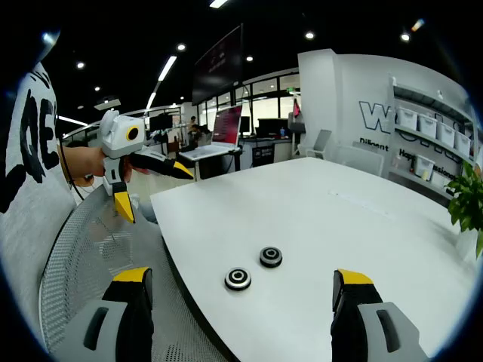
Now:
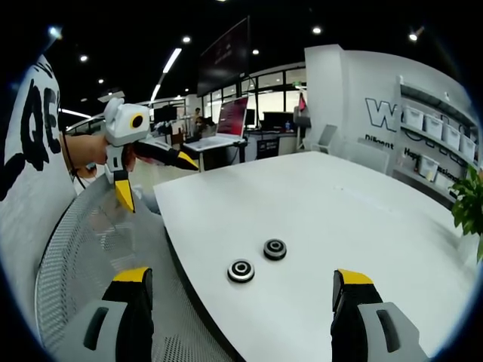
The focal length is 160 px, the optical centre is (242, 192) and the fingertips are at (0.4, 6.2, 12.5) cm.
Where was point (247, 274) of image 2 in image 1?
[244, 282]
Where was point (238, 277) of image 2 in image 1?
[235, 285]
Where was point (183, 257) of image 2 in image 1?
[180, 266]
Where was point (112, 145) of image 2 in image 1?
[109, 158]
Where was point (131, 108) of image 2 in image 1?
[127, 120]
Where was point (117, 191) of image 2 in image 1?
[116, 203]
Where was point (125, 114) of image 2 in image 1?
[121, 126]
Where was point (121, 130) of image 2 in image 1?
[117, 143]
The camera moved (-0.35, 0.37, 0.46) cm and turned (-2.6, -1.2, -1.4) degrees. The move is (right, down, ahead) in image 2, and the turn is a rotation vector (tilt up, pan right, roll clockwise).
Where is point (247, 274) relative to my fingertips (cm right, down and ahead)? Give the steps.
Match in image 1: (244, 282)
Lens distortion: too large to triangulate
Estimated depth ≈ 22.5 cm
Right of the camera ≈ 0.8 cm
Down from the camera ≈ 12.8 cm
Offset = (right, down, depth) - fingertips = (0.8, 12.8, 22.5) - (0.4, 6.2, 12.5) = (0.4, 6.6, 10.0) cm
Between the fingers? no
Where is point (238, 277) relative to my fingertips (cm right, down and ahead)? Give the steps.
Match in image 1: (235, 285)
Lens distortion: too large to triangulate
Estimated depth ≈ 21.9 cm
Right of the camera ≈ -0.6 cm
Down from the camera ≈ 13.1 cm
Offset = (right, down, depth) - fingertips = (-0.6, 13.1, 21.9) - (0.4, 6.2, 12.5) = (-1.0, 6.9, 9.4) cm
Between the fingers? no
